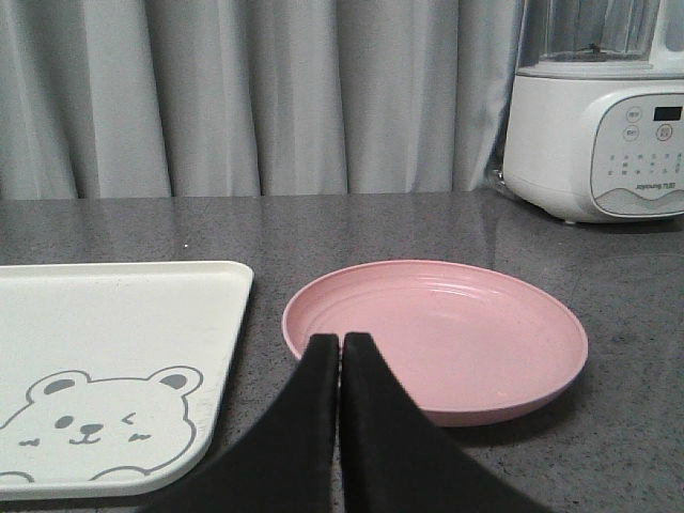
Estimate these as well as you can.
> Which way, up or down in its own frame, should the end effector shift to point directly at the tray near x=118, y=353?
down
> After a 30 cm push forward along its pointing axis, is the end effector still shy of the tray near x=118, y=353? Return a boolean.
false
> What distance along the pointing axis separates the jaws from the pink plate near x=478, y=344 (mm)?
213 mm
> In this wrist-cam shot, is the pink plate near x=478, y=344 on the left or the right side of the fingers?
right
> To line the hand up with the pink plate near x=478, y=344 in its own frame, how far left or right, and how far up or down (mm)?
right: 97 mm; down: 128 mm
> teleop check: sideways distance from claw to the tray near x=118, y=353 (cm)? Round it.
left: 15 cm
